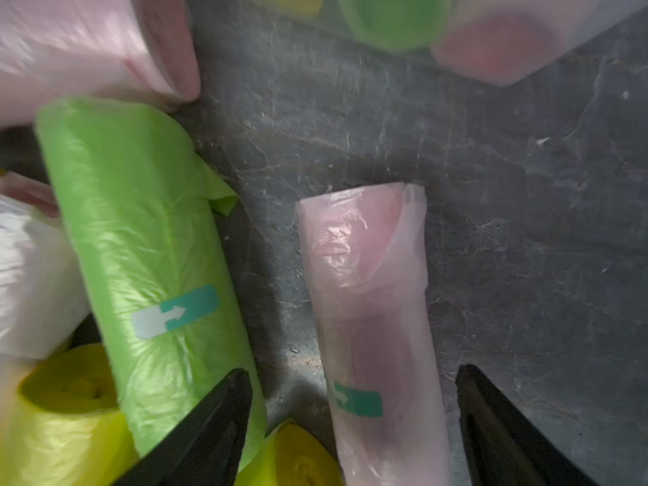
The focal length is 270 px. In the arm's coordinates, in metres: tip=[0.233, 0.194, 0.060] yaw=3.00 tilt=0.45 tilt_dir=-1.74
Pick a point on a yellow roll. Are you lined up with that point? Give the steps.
Yellow roll: at (61, 441)
Where the gripper would land: (352, 379)
Error right in the image ≈ -0.110 m
Error up in the image ≈ -0.022 m
Image right, in the arm's axes = (cos(yaw), sin(yaw)) = (cos(3.00), sin(3.00)) = (-0.990, 0.141)
Image up, in the arm's axes = (-sin(yaw), cos(yaw)) = (-0.141, -0.990)
Move = error right × image right + error up × image up = -0.110 × (-0.990, 0.141) + (-0.022) × (-0.141, -0.990) = (0.112, 0.006) m
Target = tip + move = (0.233, 0.194) + (0.112, 0.006) = (0.345, 0.200) m
Distance to move = √(0.112² + 0.006²) = 0.112 m
Lined up (within 0.02 m)? 0.112 ≥ 0.02, so no
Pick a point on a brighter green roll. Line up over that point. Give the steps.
Brighter green roll: at (134, 184)
Where the gripper would land: (352, 379)
Error right in the image ≈ -0.079 m
Error up in the image ≈ 0.066 m
Image right, in the arm's axes = (cos(yaw), sin(yaw)) = (cos(3.00), sin(3.00)) = (-0.990, 0.141)
Image up, in the arm's axes = (-sin(yaw), cos(yaw)) = (-0.141, -0.990)
Move = error right × image right + error up × image up = -0.079 × (-0.990, 0.141) + 0.066 × (-0.141, -0.990) = (0.069, -0.076) m
Target = tip + move = (0.233, 0.194) + (0.069, -0.076) = (0.302, 0.118) m
Distance to move = √(0.069² + (-0.076)²) = 0.103 m
Lined up before moving (within 0.02 m)? 0.103 ≥ 0.02, so no
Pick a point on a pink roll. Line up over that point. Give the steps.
Pink roll: at (47, 49)
Where the gripper would land: (352, 379)
Error right in the image ≈ -0.111 m
Error up in the image ≈ 0.112 m
Image right, in the arm's axes = (cos(yaw), sin(yaw)) = (cos(3.00), sin(3.00)) = (-0.990, 0.141)
Image up, in the arm's axes = (-sin(yaw), cos(yaw)) = (-0.141, -0.990)
Move = error right × image right + error up × image up = -0.111 × (-0.990, 0.141) + 0.112 × (-0.141, -0.990) = (0.094, -0.127) m
Target = tip + move = (0.233, 0.194) + (0.094, -0.127) = (0.327, 0.067) m
Distance to move = √(0.094² + (-0.127)²) = 0.158 m
Lined up before moving (within 0.02 m)? 0.158 ≥ 0.02, so no
